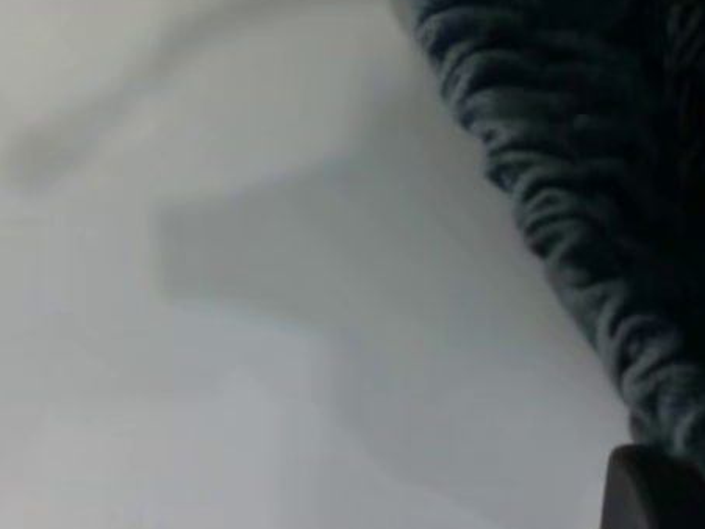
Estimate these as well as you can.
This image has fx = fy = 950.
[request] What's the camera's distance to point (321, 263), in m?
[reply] 0.166 m
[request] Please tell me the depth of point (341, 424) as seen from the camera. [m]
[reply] 0.171 m
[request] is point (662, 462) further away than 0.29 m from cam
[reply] no
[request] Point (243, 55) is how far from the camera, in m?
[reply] 0.160 m
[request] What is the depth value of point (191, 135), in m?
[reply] 0.163 m
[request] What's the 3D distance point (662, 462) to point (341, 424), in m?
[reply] 0.066 m
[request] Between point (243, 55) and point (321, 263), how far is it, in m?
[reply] 0.037 m
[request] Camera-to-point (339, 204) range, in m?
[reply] 0.164 m
